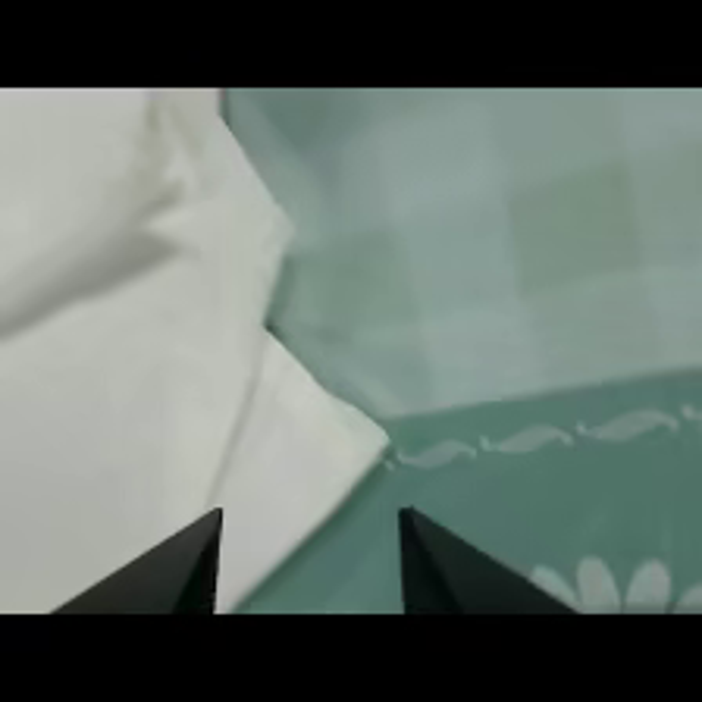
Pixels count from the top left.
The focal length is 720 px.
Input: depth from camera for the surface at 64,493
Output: It's about 38.9 cm away.
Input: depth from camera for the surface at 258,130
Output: It's about 28.9 cm away.
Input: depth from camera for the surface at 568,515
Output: It's about 28.1 cm away.
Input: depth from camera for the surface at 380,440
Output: It's about 30.5 cm away.
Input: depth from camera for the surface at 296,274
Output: It's about 30.1 cm away.
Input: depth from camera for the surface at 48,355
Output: It's about 36.5 cm away.
